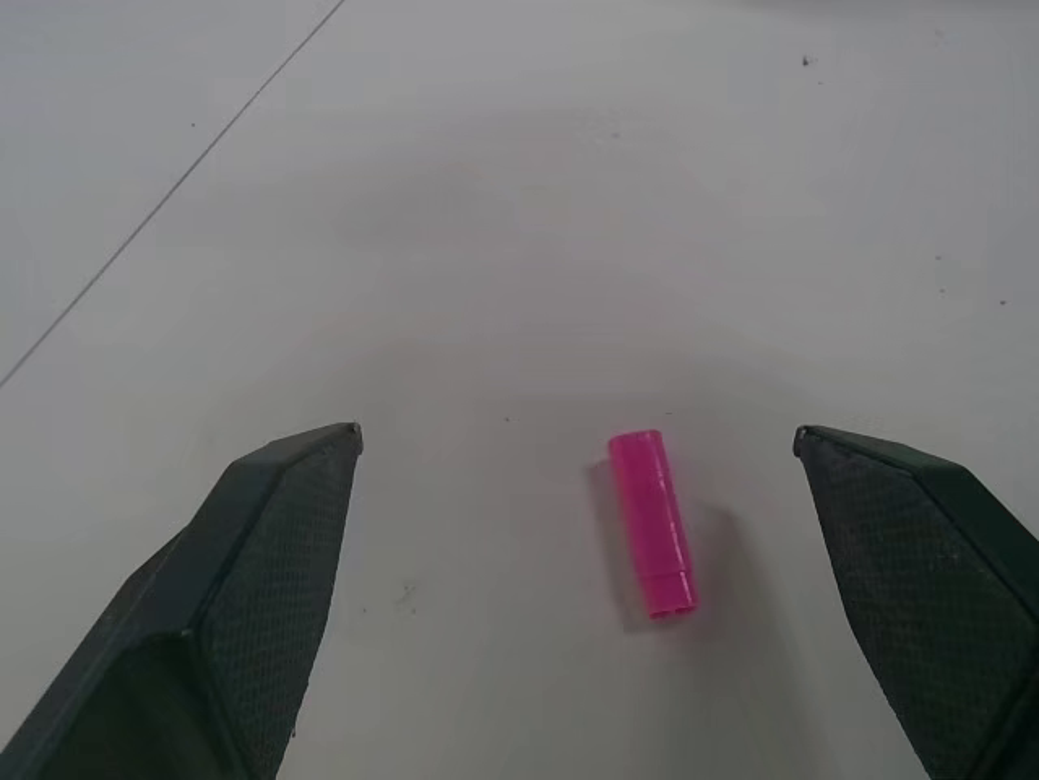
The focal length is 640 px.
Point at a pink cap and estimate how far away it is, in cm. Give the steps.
Position in the image: (653, 524)
Endpoints: (631, 433), (673, 615)
Apparent span = sqrt((673 - 631)^2 + (615 - 433)^2) = 187 px
Real span: about 3.2 cm
Distance from the camera = focal length * real span / apparent span = 640 * 3.2 / 187 = 11.0 cm
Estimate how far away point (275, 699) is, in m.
0.068
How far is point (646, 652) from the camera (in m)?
0.106
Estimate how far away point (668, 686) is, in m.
0.102
